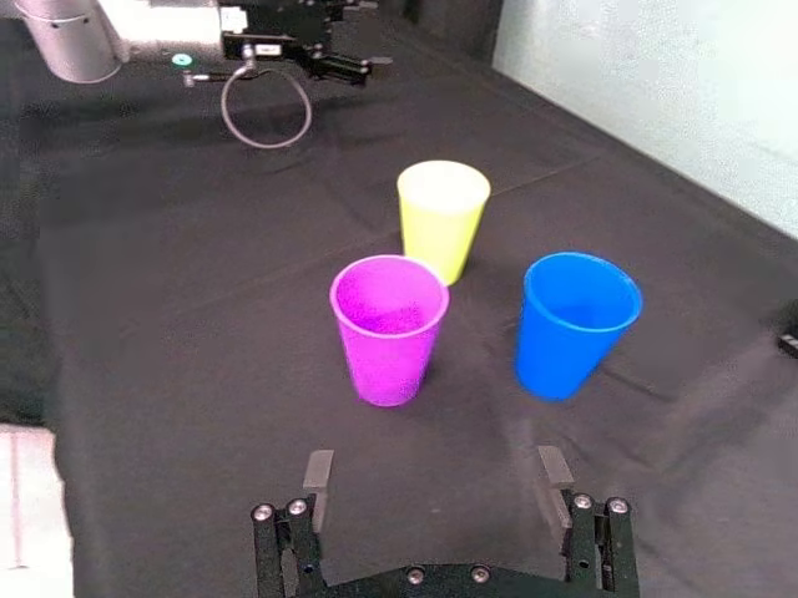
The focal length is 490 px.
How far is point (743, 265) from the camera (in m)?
0.43
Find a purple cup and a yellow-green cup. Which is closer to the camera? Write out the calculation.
Purple cup: pixel (389, 302), depth ≈ 31.4 cm
Yellow-green cup: pixel (444, 193), depth ≈ 36.1 cm
Compare the depths: 31.4 < 36.1
Closer to the camera: purple cup
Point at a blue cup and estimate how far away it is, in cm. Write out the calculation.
Pixel: (582, 302)
Opposite edges: (516, 373), (609, 262)
Size in the image = sqrt((609 - 516)^2 + (373 - 262)^2) = 145 px
True size ≈ 9.1 cm
Distance = focal length * true size / size in the image = 490 * 9.1 / 145 = 30.8 cm
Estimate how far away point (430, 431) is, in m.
0.30
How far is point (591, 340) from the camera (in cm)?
26.4
